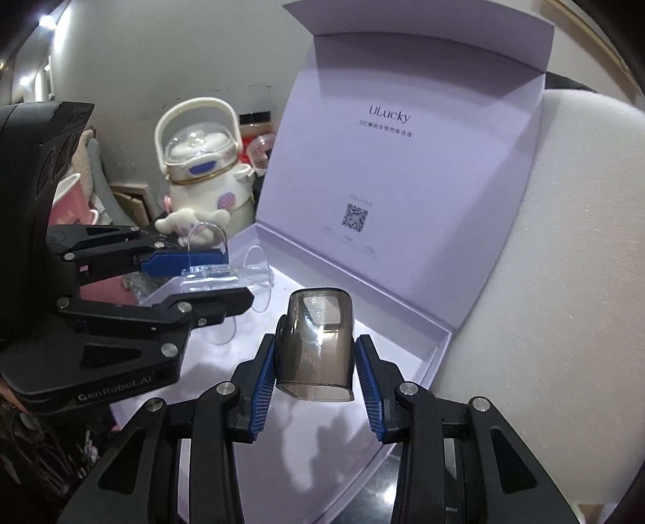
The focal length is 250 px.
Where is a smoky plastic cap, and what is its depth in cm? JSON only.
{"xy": [319, 347], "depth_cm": 9.4}
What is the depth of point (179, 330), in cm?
9.7
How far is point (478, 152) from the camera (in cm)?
12.7
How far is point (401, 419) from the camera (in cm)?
6.5
